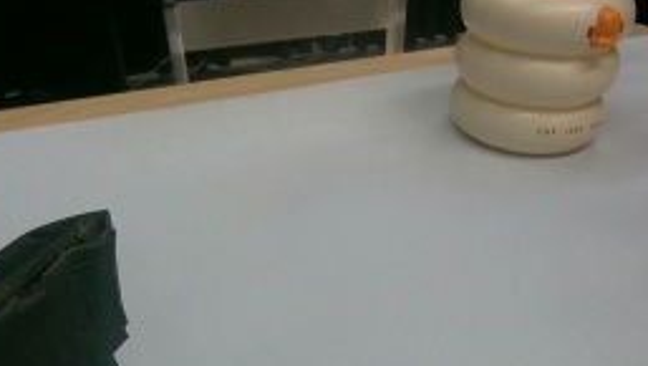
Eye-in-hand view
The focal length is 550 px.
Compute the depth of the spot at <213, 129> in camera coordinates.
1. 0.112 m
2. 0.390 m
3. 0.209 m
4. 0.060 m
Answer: 2.
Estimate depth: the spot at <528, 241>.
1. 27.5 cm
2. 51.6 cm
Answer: 1.
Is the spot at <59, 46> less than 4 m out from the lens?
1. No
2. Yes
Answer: 2.
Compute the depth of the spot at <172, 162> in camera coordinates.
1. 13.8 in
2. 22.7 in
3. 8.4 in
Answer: 1.
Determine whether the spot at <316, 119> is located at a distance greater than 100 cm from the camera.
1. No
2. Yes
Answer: 1.
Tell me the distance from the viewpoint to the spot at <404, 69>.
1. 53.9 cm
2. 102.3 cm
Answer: 1.
